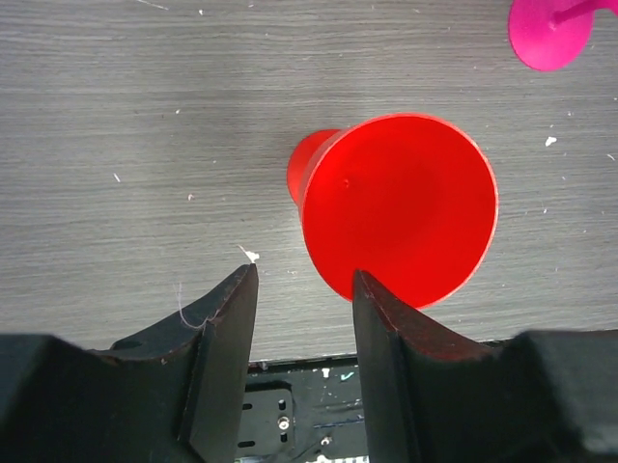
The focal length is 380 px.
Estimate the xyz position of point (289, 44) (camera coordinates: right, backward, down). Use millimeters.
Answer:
(-15, -285, -143)

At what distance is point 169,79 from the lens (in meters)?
0.280

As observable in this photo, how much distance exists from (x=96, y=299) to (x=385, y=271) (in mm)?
248

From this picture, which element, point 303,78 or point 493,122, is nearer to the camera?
point 303,78

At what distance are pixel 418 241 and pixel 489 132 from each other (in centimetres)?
18.1

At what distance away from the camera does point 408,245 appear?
7.90 inches

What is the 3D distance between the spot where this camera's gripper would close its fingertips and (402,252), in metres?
0.072

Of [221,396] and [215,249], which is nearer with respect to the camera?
[221,396]

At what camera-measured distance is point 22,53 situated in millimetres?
264

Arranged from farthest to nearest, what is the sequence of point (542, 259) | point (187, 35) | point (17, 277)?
point (542, 259), point (17, 277), point (187, 35)

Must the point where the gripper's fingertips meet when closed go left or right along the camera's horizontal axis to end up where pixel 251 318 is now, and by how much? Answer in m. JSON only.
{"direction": "left", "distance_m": 0.019}

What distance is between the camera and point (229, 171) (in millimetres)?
300

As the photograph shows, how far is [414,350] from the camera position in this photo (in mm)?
69

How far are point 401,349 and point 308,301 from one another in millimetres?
262

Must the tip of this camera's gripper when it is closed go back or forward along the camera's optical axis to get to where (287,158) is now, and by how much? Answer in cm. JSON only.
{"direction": "forward", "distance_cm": 15.5}

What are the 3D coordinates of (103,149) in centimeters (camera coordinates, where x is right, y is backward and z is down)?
(-15.6, -28.5, -6.4)

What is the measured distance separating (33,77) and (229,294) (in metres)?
0.270

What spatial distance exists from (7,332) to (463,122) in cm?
41.5

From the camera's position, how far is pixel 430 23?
29.5cm

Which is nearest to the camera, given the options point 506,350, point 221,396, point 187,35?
point 506,350

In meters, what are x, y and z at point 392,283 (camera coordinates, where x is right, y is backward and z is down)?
(0.040, -0.183, 0.024)

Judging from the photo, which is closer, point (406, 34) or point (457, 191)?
point (457, 191)

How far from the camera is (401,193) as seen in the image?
0.700ft

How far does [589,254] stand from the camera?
0.361m

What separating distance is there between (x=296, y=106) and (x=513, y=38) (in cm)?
18.6

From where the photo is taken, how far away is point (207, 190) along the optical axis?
0.302m

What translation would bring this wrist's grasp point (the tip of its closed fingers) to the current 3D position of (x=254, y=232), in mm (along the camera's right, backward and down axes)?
(-43, -165, -17)
